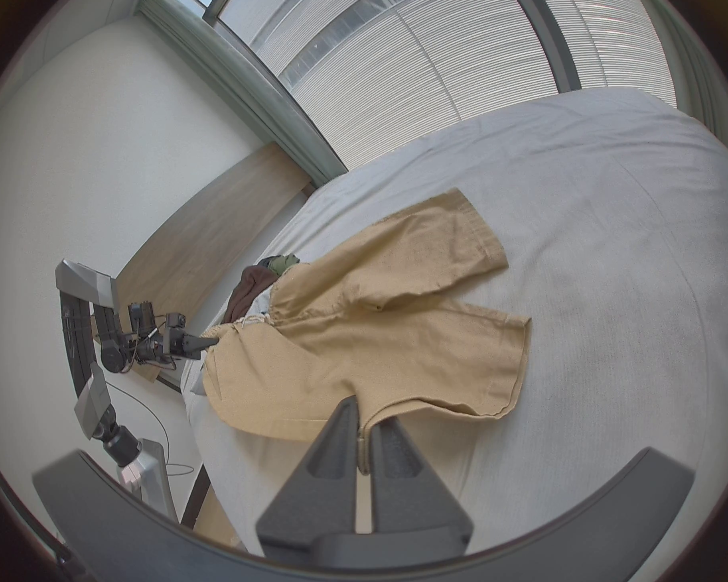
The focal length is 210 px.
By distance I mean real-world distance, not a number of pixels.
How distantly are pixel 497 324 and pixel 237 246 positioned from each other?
1147mm

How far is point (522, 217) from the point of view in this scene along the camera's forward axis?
0.23 meters

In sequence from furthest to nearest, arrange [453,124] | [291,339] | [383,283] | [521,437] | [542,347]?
[453,124] → [291,339] → [383,283] → [542,347] → [521,437]

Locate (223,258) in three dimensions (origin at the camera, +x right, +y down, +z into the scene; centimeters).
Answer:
(-70.7, -16.5, 90.6)

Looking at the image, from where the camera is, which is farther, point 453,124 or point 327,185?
point 327,185

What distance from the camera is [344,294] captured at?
12.18 inches

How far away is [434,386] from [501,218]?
0.808ft

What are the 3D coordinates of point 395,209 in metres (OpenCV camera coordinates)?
(0.073, -0.190, 0.458)

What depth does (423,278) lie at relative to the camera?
0.867ft

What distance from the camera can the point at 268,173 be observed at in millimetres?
1114

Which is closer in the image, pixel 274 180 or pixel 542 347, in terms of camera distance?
pixel 542 347

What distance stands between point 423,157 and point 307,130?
89.4 centimetres

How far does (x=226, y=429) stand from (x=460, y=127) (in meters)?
1.17

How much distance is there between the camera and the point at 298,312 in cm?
39.1

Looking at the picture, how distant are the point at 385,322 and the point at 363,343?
0.04 metres

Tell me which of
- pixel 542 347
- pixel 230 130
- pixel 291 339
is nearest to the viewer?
pixel 542 347

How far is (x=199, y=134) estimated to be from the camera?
0.82 metres

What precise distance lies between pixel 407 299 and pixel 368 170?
89.6 cm

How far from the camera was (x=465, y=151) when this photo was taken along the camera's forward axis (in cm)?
45.8

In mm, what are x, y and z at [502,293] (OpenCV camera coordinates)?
(146, 2, 193)

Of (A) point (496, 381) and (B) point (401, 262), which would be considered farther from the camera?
(B) point (401, 262)

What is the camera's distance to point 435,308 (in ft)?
0.76

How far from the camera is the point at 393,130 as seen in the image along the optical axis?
0.97m
